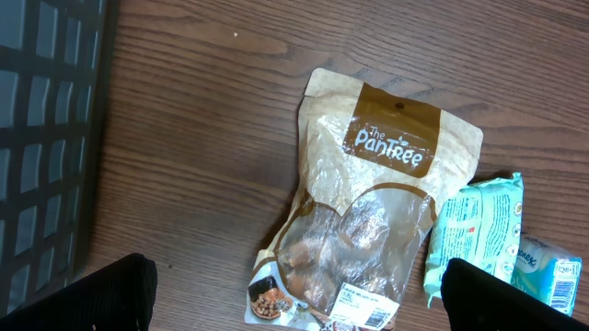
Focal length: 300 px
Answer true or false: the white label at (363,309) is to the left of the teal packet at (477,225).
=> true
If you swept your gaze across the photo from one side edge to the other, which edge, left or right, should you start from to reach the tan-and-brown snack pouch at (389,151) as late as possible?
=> left
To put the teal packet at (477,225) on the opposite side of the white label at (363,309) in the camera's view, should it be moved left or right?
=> left
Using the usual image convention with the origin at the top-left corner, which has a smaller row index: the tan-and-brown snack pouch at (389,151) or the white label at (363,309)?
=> the tan-and-brown snack pouch
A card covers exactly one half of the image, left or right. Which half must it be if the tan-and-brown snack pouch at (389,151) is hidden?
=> right
